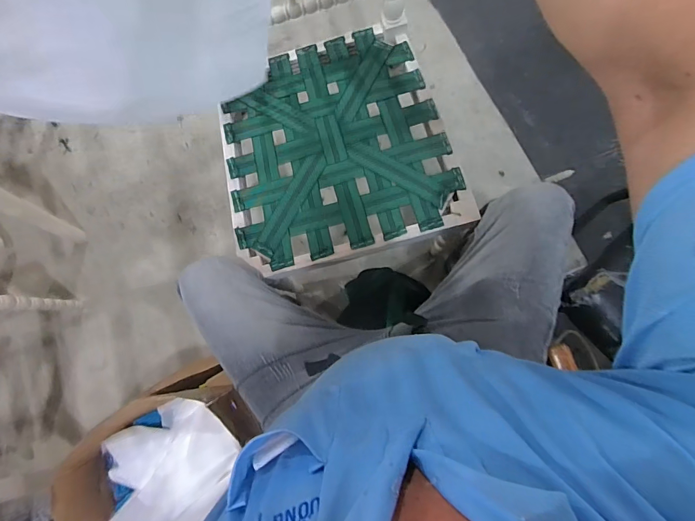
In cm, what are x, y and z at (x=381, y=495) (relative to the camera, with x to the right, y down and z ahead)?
(1.9, 13.2, 21.5)

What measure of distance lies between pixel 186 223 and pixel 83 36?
89.9 cm

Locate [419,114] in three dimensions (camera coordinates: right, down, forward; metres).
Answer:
(0.142, -0.287, 0.755)

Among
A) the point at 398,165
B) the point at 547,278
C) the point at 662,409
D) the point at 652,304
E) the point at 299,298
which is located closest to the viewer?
the point at 662,409

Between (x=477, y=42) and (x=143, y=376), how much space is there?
150.1 centimetres

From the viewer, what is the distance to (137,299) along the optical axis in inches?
46.79

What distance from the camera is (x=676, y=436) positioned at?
17.9 centimetres

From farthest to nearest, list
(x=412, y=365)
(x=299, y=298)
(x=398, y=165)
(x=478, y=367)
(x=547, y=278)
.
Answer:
(x=299, y=298) → (x=398, y=165) → (x=547, y=278) → (x=412, y=365) → (x=478, y=367)

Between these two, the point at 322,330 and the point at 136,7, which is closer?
the point at 136,7

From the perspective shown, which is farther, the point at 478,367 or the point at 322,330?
the point at 322,330

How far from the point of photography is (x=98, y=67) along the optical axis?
41.9cm

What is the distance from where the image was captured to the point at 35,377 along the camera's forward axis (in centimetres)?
119.2

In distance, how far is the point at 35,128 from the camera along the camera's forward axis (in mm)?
1339

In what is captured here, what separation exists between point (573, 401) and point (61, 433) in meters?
1.409

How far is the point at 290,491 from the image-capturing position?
258 mm

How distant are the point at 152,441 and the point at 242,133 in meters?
0.721

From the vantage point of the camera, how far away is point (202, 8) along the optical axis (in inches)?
18.04

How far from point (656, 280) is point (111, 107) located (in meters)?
0.578

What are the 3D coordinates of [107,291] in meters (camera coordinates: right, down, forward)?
(-0.756, 0.099, 1.208)

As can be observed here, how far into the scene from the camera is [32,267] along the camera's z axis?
124.8cm

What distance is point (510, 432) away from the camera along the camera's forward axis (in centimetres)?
22.9

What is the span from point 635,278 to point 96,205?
57.46 inches

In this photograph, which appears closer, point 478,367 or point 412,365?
point 478,367
